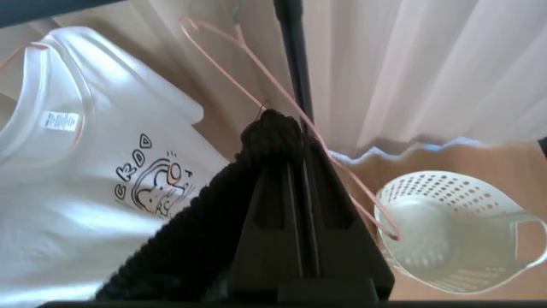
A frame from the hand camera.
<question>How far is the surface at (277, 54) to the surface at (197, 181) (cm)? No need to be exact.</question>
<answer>36 centimetres</answer>
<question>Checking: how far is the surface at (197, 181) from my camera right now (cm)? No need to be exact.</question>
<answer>68 centimetres</answer>
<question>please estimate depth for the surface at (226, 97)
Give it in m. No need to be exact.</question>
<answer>0.76 metres</answer>
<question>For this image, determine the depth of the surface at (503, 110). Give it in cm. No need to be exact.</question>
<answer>98 centimetres</answer>
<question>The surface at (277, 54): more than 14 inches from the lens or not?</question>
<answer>yes</answer>
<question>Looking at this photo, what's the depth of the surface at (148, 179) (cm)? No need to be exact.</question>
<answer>56 centimetres</answer>
